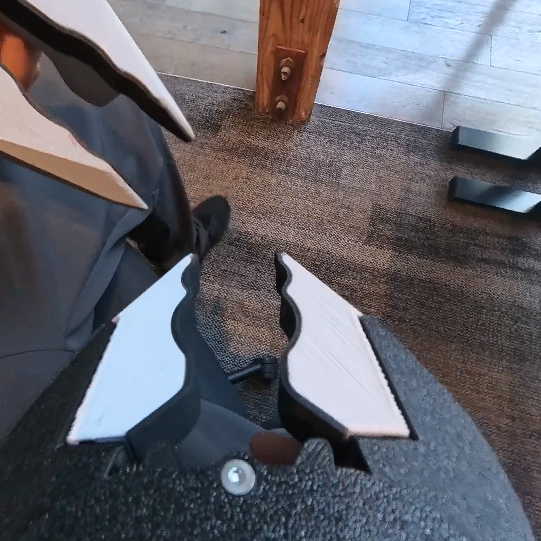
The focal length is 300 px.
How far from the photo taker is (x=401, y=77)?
1112 millimetres

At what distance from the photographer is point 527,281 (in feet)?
2.852

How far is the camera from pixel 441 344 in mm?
784

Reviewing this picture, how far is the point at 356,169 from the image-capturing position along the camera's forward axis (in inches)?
37.66

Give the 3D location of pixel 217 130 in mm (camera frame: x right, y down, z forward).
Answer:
(-178, -447, 966)

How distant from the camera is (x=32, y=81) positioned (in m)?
0.156

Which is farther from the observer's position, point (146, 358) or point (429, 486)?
point (146, 358)

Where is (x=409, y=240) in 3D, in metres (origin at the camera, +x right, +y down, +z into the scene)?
(0.381, -0.081, 0.884)

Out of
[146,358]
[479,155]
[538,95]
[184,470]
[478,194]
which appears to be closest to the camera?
[184,470]

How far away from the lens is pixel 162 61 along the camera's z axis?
3.448ft

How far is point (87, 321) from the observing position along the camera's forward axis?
193 millimetres

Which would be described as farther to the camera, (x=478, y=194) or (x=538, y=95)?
(x=538, y=95)

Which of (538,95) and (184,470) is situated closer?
(184,470)

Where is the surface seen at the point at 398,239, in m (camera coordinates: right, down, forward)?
(0.350, -0.082, 0.882)

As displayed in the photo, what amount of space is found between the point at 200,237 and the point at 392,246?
1.751 ft

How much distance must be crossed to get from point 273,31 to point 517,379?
3.427 ft

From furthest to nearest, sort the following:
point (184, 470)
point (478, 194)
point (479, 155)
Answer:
point (479, 155)
point (478, 194)
point (184, 470)

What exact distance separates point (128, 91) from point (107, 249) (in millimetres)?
160

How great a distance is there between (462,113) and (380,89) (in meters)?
0.274

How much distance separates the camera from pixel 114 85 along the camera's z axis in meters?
0.141

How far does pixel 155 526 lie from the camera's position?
1.64 inches

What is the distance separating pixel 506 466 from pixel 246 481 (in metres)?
0.923

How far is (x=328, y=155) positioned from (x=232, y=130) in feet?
1.039
